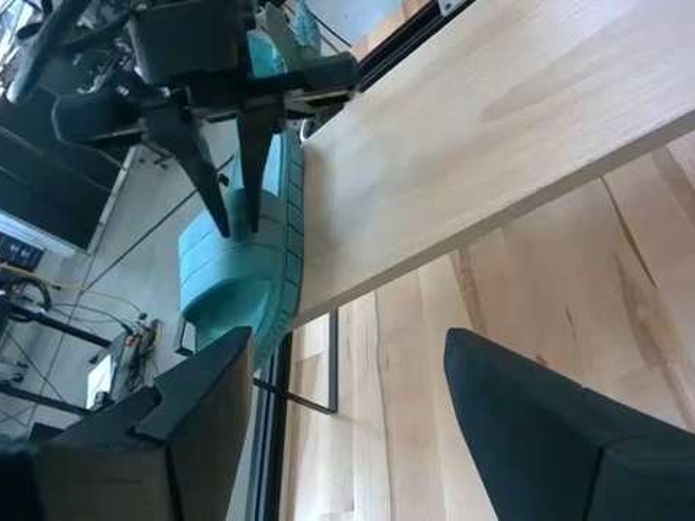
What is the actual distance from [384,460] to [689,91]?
327 mm

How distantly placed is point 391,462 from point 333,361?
13.1 centimetres

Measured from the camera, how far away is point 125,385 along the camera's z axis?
2.77 metres

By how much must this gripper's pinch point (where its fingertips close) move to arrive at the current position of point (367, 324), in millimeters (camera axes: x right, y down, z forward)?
(18, 47, 380)

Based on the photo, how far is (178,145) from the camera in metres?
0.28

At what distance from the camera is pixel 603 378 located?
317 millimetres

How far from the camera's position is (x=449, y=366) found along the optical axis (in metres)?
0.11

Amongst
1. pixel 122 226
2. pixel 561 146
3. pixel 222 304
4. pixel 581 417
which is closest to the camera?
pixel 581 417

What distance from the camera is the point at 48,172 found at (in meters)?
4.49

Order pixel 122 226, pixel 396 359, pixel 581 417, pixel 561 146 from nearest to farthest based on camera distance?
pixel 581 417 < pixel 561 146 < pixel 396 359 < pixel 122 226

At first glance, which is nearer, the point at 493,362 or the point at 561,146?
the point at 493,362

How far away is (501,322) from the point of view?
0.39m

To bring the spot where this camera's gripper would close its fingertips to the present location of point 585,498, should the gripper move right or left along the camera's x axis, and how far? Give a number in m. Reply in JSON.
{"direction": "right", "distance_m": 0.031}

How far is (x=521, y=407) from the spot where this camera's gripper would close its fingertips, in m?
0.04

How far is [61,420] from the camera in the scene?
2.86 m

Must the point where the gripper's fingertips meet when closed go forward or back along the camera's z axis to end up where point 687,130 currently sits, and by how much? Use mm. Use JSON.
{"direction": "forward", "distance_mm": 100}

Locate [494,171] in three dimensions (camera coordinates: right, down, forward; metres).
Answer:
(0.079, -0.048, 0.262)

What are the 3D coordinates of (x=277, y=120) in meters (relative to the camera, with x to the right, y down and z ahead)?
(-0.044, -0.086, 0.286)

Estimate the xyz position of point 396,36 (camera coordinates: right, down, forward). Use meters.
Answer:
(0.070, -0.334, 0.709)

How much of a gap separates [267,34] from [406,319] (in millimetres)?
327

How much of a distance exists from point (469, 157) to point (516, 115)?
0.03 metres

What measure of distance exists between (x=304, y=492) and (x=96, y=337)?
3.20m

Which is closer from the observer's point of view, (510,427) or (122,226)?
(510,427)

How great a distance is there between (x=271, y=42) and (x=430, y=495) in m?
0.45

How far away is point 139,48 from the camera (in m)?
0.23

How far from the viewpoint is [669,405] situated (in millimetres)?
286
